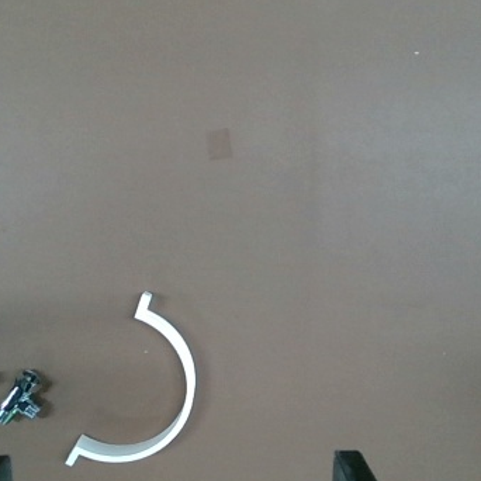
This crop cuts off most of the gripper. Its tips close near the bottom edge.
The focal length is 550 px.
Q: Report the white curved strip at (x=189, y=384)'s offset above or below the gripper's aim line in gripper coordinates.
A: down 10.0 cm
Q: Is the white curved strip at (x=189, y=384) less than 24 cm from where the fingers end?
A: nope
